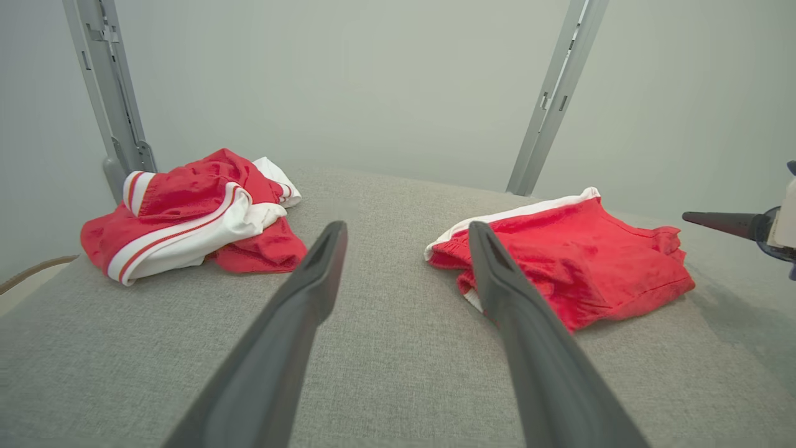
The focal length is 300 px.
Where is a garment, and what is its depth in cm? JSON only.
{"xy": [200, 210], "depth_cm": 25.6}
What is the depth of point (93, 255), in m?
0.264
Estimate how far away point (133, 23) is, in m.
0.644
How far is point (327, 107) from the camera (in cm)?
73.1
